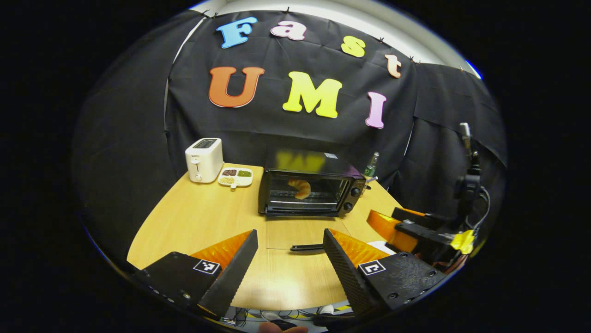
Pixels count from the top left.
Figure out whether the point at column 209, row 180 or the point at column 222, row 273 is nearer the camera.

The point at column 222, row 273.

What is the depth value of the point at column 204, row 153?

~47.0 cm.

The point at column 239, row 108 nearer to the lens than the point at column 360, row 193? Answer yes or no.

No.

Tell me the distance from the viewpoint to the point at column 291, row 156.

~48.6 cm.

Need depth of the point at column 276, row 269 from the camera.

~28.1 cm.

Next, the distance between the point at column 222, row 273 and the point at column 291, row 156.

~44.4 cm.

